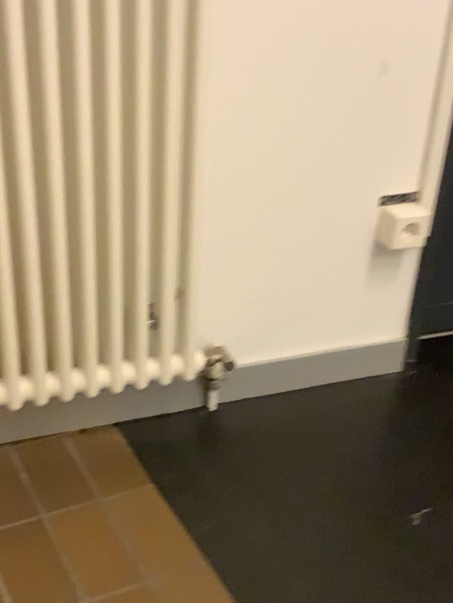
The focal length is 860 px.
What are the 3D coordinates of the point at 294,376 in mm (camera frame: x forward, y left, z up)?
(1788, -139, -157)

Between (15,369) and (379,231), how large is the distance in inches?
29.2

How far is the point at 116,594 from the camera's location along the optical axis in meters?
1.27

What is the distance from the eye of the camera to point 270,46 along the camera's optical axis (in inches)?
57.2

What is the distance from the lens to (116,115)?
1.33m

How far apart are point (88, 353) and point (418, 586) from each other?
2.18ft

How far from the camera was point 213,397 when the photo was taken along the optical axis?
67.2 inches

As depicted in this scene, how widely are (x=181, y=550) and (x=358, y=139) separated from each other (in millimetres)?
794

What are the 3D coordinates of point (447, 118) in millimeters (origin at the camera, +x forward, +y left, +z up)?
(1638, -405, 335)

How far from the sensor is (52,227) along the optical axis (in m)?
1.40

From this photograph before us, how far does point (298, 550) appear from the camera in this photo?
1.38m

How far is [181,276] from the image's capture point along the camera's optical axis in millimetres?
1511

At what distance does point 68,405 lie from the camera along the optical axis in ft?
5.20

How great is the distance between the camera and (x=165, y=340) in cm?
153

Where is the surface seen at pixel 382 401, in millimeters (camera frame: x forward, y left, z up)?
(1795, -322, -207)
